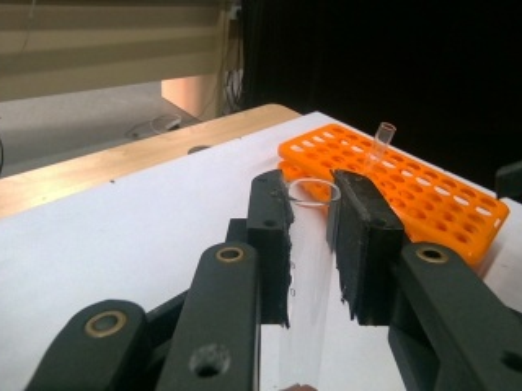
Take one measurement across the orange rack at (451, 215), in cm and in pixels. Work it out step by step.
Actual size ~ 24.2 cm
Opposite edges: (291, 140), (494, 238)
Size in pixels = sqrt((494 - 291)**2 + (238 - 140)**2) = 225 px
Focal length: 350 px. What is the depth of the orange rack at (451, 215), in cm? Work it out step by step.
Depth = focal length * actual size / size in pixels = 350 * 24.2 / 225 = 37.6 cm
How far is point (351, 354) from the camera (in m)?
0.266
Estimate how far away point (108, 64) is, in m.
1.501
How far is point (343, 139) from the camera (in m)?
0.467
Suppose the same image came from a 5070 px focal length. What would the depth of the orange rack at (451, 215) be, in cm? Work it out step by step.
Depth = focal length * actual size / size in pixels = 5070 * 24.2 / 225 = 545.3 cm
